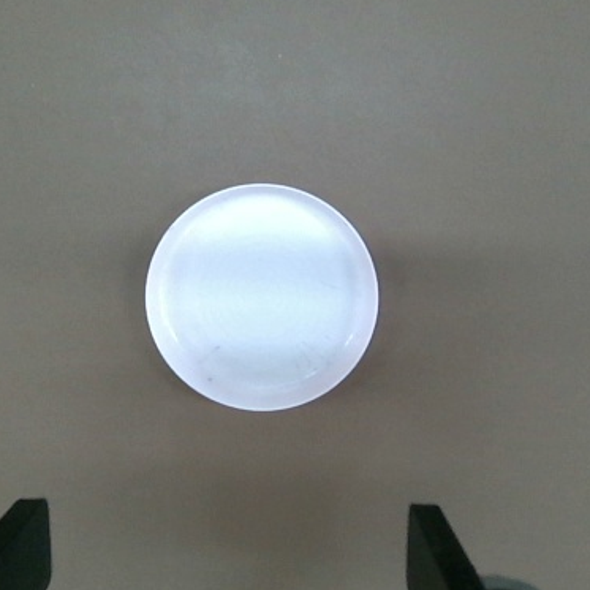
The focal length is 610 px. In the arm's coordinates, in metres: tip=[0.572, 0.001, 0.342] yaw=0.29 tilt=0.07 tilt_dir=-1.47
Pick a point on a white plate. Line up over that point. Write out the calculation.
White plate: pixel (261, 296)
Spot straight below the gripper: (262, 290)
Offset right in the picture ≈ -0.001 m
Offset up in the picture ≈ -0.005 m
Picture right, in the arm's axes = (cos(yaw), sin(yaw)) = (cos(0.29), sin(0.29)) = (0.958, 0.286)
Picture up, in the arm's axes = (-sin(yaw), cos(yaw)) = (-0.286, 0.958)
Move = offset right × picture right + offset up × picture up = -0.001 × (0.958, 0.286) + (-0.005) × (-0.286, 0.958) = (0.000, -0.005) m
Target = tip + move = (0.572, 0.001) + (0.000, -0.005) = (0.572, -0.004) m
Length of the move = √(0.000² + (-0.005)²) = 0.005 m
Lined up before moving (within 0.02 m)? 0.005 < 0.02, so yes
